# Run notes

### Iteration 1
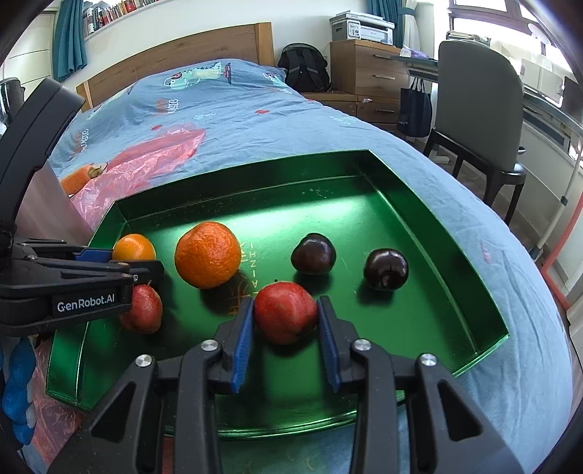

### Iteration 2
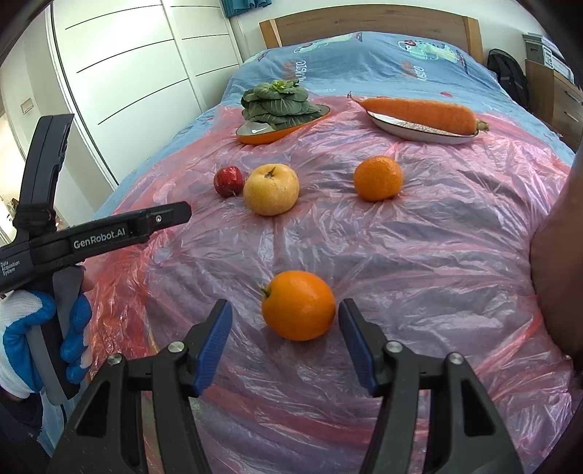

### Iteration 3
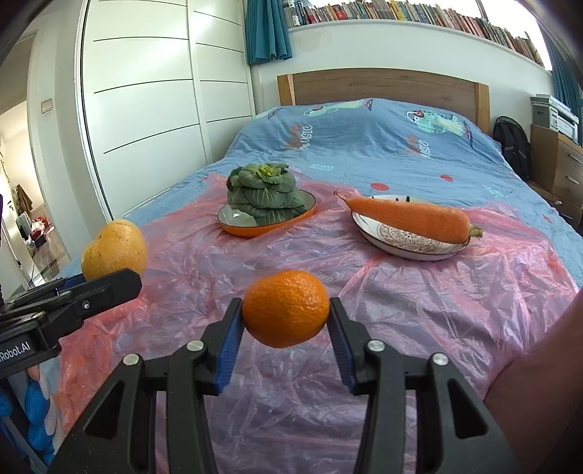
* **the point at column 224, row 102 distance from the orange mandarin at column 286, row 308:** 1.62 metres.
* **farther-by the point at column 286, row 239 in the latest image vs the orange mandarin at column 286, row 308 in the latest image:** 0.19 metres.
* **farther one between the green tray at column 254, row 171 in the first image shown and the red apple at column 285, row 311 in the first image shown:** The green tray.
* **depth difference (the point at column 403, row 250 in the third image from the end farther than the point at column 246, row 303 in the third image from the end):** 0.05 metres.
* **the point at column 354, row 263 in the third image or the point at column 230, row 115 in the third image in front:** The point at column 354, row 263 in the third image.
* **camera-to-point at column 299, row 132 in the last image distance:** 0.95 metres.
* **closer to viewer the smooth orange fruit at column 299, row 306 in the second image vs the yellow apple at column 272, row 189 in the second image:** The smooth orange fruit.
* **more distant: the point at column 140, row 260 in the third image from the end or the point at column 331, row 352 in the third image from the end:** The point at column 140, row 260 in the third image from the end.
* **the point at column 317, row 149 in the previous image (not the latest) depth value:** 0.25 metres.
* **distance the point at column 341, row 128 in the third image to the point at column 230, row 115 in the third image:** 0.91 metres.
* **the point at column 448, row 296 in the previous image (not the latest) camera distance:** 0.11 metres.
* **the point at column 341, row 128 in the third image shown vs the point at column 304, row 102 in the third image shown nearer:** The point at column 341, row 128 in the third image shown.
